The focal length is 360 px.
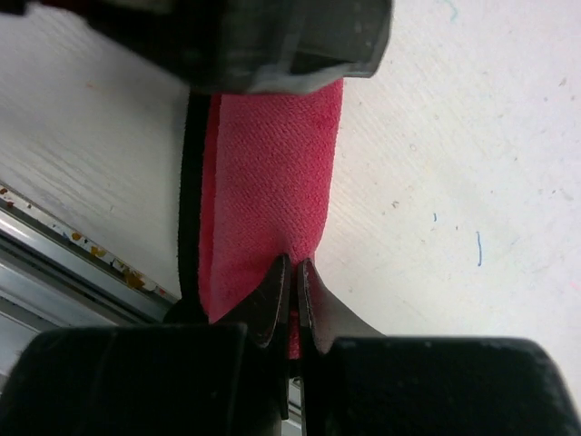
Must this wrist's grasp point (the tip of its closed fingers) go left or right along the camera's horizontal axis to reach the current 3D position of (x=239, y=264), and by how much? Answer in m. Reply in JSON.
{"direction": "left", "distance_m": 0.023}

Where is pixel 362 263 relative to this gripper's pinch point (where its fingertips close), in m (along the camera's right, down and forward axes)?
(0.040, 0.006, 0.061)

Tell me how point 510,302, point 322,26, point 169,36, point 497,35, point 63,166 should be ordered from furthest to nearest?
point 510,302
point 497,35
point 63,166
point 322,26
point 169,36

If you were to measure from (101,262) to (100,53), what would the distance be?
9.3cm

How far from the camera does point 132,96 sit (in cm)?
16.1

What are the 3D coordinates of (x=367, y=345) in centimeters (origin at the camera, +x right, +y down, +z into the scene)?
(0.6, 1.1, 3.3)

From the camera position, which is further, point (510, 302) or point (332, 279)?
point (510, 302)

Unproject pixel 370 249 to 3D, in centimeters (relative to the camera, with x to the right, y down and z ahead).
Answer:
(4.3, 1.5, 21.1)

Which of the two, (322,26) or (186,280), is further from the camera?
(186,280)

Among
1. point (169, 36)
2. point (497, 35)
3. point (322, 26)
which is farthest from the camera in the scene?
point (497, 35)

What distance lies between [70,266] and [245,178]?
9.4 cm

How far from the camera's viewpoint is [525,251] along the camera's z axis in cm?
25.5

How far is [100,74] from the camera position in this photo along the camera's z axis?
0.510 ft

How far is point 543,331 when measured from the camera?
0.271 m

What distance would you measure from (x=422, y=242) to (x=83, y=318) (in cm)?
19.0

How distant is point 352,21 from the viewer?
0.269ft

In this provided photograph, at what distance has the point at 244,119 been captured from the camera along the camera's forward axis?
13.2 centimetres

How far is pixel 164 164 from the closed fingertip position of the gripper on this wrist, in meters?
0.079

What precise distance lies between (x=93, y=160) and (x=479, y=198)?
0.226 metres

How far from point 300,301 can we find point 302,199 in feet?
0.154

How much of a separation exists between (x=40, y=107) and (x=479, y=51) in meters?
0.243

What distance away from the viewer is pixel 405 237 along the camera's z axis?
0.219m

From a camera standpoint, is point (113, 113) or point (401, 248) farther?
point (401, 248)

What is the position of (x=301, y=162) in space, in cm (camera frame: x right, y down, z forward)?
(0.1, -2.3, 13.4)

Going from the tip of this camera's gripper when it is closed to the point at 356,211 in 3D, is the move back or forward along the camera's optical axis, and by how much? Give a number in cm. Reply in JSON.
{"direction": "forward", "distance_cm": 5.6}

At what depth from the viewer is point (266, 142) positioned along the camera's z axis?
13.2cm

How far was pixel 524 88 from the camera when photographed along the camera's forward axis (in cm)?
23.8
